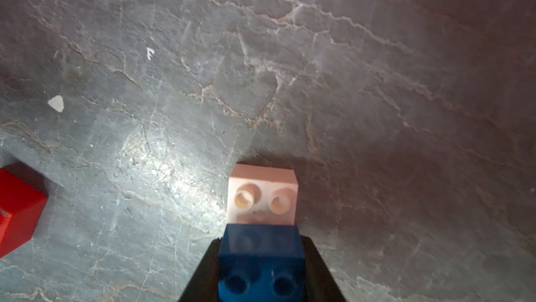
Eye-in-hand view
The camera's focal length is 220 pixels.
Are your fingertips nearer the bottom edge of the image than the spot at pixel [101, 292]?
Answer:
Nope.
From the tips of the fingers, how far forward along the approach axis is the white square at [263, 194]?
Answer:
Estimated 1.3 centimeters.
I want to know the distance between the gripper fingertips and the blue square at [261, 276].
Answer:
Something like 1.6 centimeters.
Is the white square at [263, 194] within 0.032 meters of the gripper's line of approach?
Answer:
yep
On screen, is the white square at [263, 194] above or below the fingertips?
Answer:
In the image, the white square at [263, 194] is above the fingertips.
